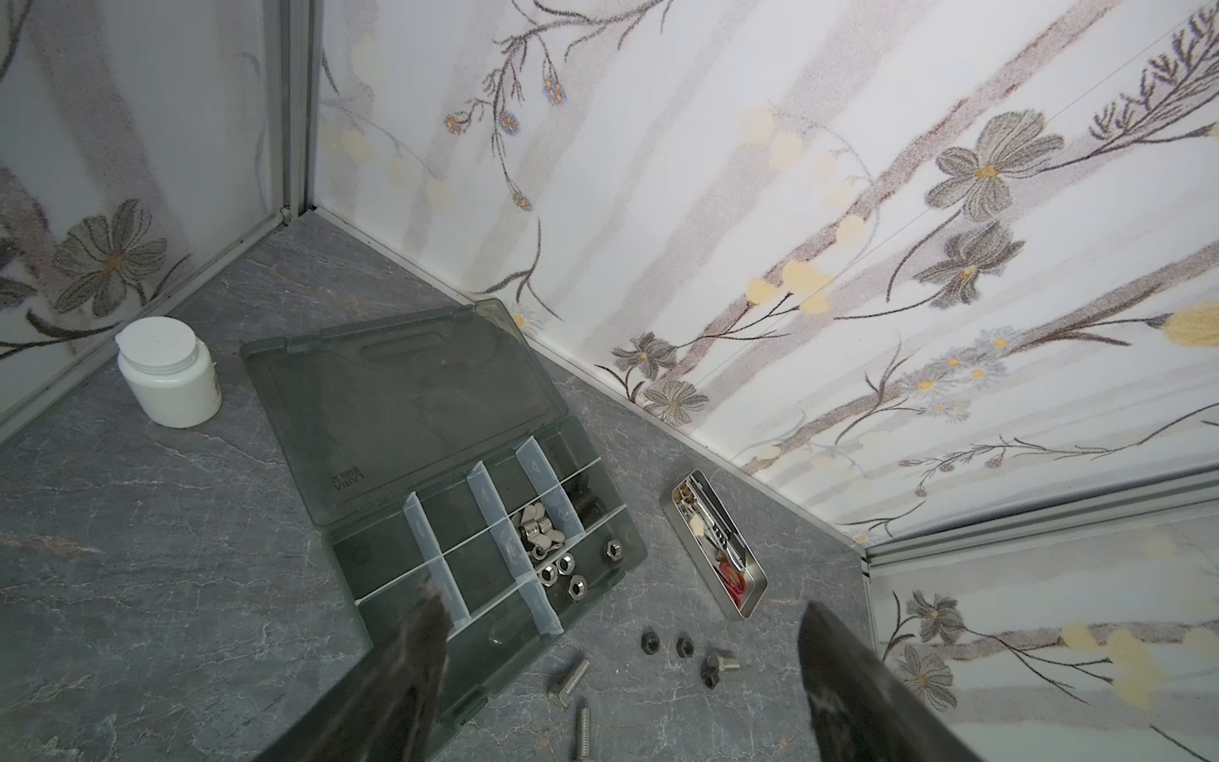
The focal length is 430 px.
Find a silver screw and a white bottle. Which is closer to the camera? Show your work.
Silver screw: pixel (560, 694), depth ≈ 43.8 cm
White bottle: pixel (167, 366), depth ≈ 31.6 cm
Compare the depths: 31.6 < 43.8
Closer: white bottle
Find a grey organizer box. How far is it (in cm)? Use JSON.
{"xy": [429, 435], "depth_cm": 49.5}
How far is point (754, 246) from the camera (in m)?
0.510
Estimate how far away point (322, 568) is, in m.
0.394
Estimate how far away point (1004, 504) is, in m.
0.764
